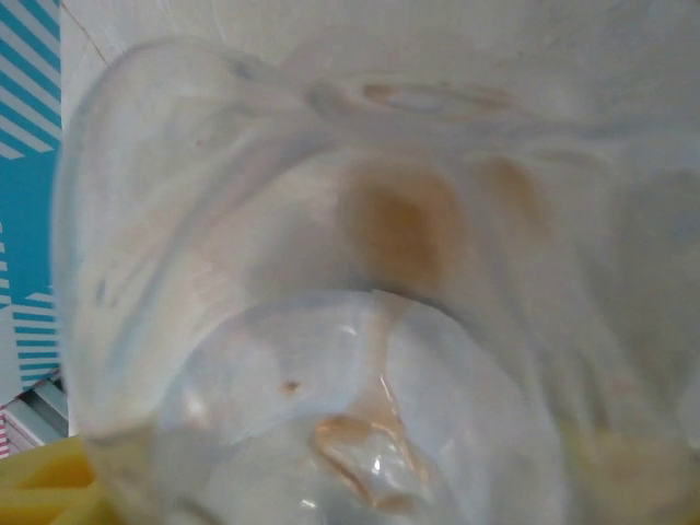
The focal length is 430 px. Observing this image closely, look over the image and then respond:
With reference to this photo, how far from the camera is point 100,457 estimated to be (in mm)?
70

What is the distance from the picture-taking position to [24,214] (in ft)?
0.62

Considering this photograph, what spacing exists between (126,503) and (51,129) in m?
0.17

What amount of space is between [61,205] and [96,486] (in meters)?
0.17

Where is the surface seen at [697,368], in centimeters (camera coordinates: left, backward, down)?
(-5.9, -7.1, 1.7)

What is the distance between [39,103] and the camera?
0.17m

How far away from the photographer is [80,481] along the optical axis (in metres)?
0.07

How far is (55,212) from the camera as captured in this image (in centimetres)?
19.8

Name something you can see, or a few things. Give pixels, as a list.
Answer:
- clear bottle (361, 362)

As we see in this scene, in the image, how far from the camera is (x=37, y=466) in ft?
0.21

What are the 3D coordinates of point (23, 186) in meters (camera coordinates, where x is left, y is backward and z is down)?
(0.137, -0.181, -0.033)

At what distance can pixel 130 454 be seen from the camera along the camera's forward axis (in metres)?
0.07

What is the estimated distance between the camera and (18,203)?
0.18 meters
